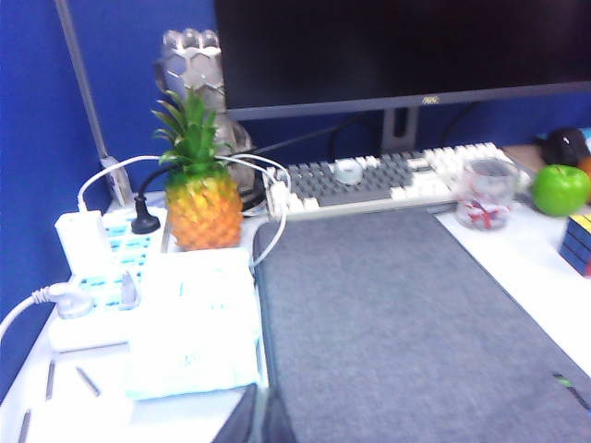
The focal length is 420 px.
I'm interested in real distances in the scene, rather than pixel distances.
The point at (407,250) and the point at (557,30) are 0.416 meters apart.
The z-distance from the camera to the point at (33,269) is 0.467 meters.
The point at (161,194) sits 0.760 meters from the camera.
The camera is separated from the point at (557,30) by 0.626 meters.
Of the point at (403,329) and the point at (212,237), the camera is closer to the point at (403,329).
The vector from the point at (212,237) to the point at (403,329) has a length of 0.273 meters.
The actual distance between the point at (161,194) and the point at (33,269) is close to 0.314 meters.
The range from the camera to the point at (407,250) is 0.534 meters.
